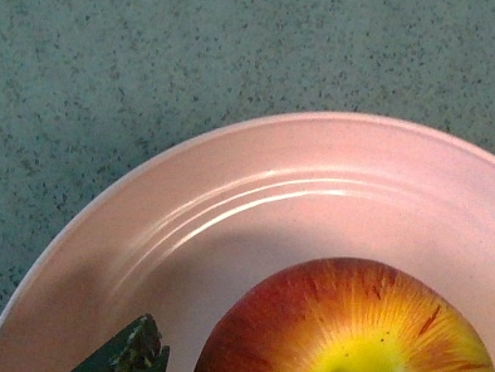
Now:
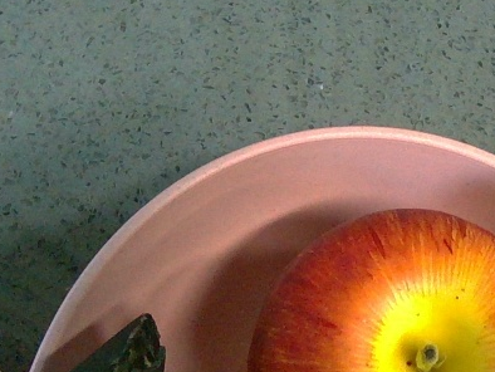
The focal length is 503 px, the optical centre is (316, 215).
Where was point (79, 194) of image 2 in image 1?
out of view
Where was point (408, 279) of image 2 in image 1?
moved
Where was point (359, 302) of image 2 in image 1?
moved
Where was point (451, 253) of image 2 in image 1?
moved
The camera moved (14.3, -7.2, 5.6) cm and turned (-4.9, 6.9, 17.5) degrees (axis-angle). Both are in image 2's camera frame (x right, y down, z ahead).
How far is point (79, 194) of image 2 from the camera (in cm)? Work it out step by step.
Match in image 1: out of view, so can't triangulate
Estimated depth ≈ 16.9 cm
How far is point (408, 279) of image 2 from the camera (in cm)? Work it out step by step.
Match in image 1: it moved, so can't triangulate
Estimated depth ≈ 9.3 cm
